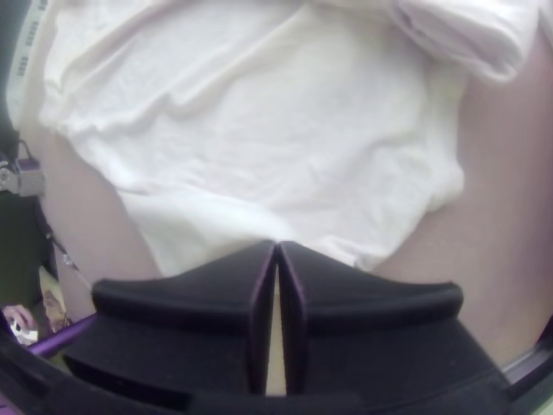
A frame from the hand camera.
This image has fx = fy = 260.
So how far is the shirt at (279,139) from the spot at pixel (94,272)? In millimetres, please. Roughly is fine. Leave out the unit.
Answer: 370
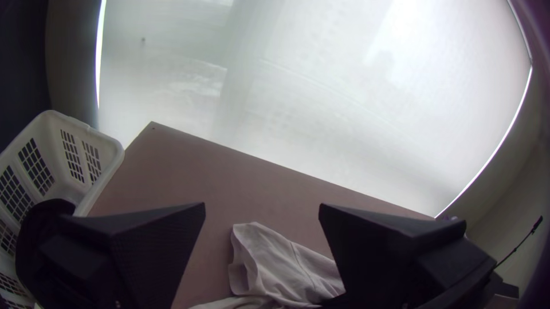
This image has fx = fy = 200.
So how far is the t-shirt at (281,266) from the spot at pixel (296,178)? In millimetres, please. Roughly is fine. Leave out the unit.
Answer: 252
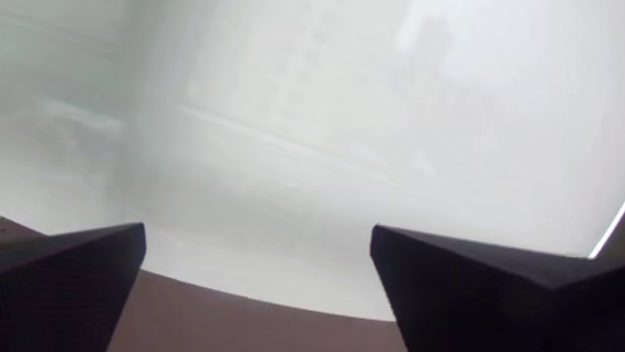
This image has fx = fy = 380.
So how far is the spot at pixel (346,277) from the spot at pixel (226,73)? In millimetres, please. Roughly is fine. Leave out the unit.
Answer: 483
